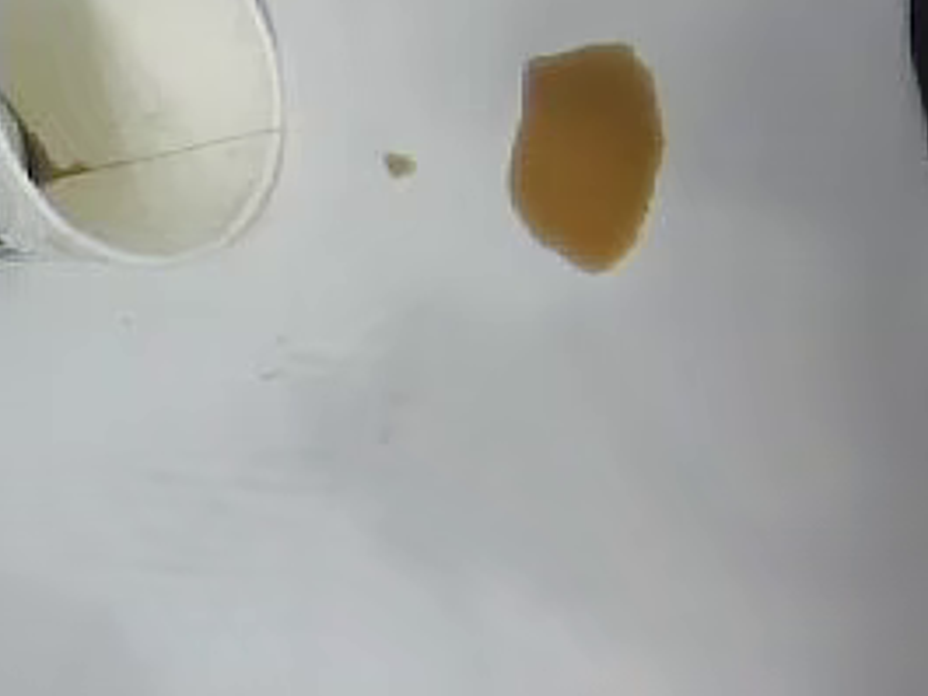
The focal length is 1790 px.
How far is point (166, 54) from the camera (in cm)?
46.4
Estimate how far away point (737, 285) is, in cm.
37.0
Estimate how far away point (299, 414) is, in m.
0.45
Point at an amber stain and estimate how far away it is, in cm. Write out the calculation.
Location: (586, 155)
Endpoints: (570, 261), (606, 47)
Span in the image = √((606 − 570)² + (261 − 47)²) = 217 px
Actual span ≈ 4.6 cm
Depth = focal length × actual span ÷ span in the image = 1790 × 4.6 ÷ 217 = 37.9 cm
